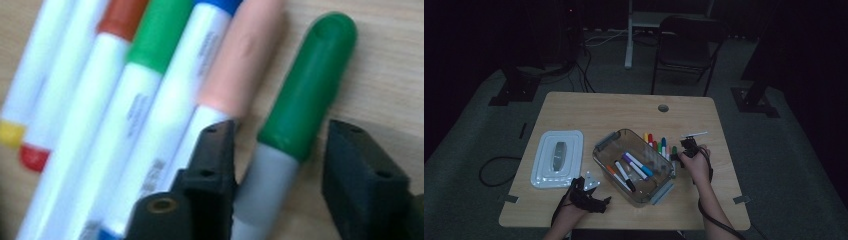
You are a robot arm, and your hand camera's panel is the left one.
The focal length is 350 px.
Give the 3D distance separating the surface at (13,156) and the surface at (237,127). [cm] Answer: Approximately 10 centimeters.
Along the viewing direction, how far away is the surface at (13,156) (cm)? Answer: It's about 15 centimeters away.
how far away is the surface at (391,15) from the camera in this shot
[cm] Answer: Looks like 11 centimeters.
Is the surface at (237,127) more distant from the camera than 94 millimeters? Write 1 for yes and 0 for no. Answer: 1
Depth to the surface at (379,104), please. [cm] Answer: Its depth is about 11 centimeters.
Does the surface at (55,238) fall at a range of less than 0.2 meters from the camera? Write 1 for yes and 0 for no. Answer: 1
